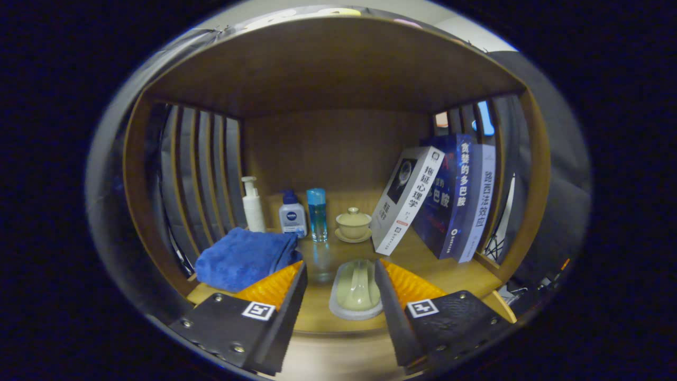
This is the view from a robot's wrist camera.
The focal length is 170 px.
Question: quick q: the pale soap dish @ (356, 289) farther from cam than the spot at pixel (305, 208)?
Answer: No.

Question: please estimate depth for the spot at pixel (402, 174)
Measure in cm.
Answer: 36.6cm.

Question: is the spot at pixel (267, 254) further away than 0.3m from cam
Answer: No.

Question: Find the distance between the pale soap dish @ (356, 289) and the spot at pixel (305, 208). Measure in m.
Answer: 0.298m.

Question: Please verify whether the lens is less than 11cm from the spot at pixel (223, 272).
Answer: No.

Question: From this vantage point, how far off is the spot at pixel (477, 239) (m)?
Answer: 0.236m.

